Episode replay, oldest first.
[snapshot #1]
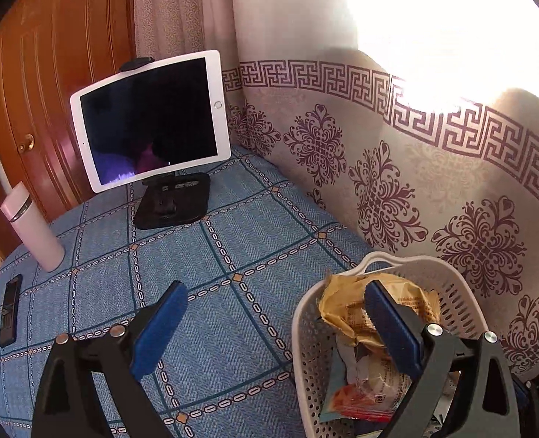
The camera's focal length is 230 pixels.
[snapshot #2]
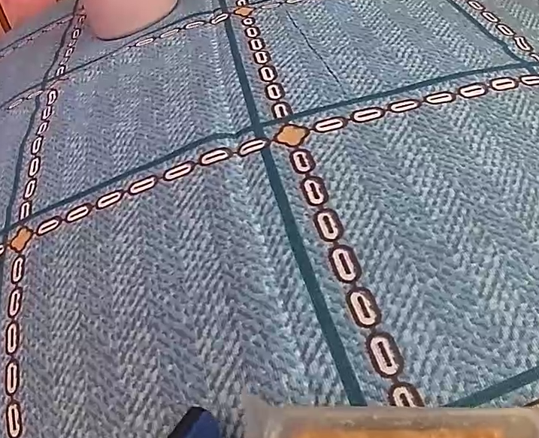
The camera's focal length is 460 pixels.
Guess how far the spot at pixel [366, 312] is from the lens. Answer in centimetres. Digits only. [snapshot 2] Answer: 12.6
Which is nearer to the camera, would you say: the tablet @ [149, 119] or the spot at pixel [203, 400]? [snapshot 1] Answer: spot at pixel [203, 400]
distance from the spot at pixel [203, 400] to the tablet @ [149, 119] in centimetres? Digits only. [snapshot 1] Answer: 34.1
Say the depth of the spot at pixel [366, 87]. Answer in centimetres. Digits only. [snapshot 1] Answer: 21.4
